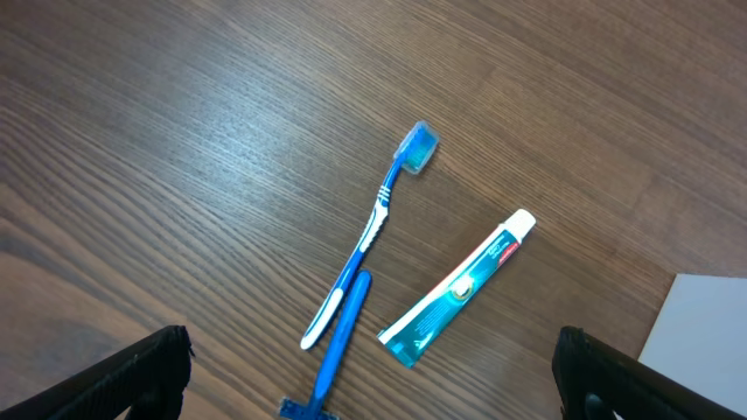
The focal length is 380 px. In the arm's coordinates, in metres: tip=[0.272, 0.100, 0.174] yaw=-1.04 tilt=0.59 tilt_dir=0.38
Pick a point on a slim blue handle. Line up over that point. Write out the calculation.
Slim blue handle: at (354, 303)
Spot straight below the gripper: (347, 289)
Error right in the image ≈ 0.006 m
Error up in the image ≈ -0.010 m
Image right, in the arm's axes = (cos(yaw), sin(yaw)) = (cos(-1.04), sin(-1.04)) = (0.506, -0.862)
Image up, in the arm's axes = (-sin(yaw), cos(yaw)) = (0.862, 0.506)
Move = error right × image right + error up × image up = 0.006 × (0.506, -0.862) + (-0.010) × (0.862, 0.506) = (-0.006, -0.010) m
New position = tip + move = (0.272, 0.100) + (-0.006, -0.010) = (0.266, 0.090) m
Distance to move = √((-0.006)² + (-0.010)²) = 0.012 m
Lined up already (within 0.02 m)? 0.012 < 0.02, so yes
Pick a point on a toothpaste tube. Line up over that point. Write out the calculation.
Toothpaste tube: at (411, 334)
Spot straight below the gripper: (347, 289)
Error right in the image ≈ 0.047 m
Error up in the image ≈ -0.032 m
Image right, in the arm's axes = (cos(yaw), sin(yaw)) = (cos(-1.04), sin(-1.04)) = (0.506, -0.862)
Image up, in the arm's axes = (-sin(yaw), cos(yaw)) = (0.862, 0.506)
Move = error right × image right + error up × image up = 0.047 × (0.506, -0.862) + (-0.032) × (0.862, 0.506) = (-0.004, -0.057) m
New position = tip + move = (0.272, 0.100) + (-0.004, -0.057) = (0.268, 0.043) m
Distance to move = √((-0.004)² + (-0.057)²) = 0.057 m
Lined up already (within 0.02 m)? 0.057 ≥ 0.02, so no
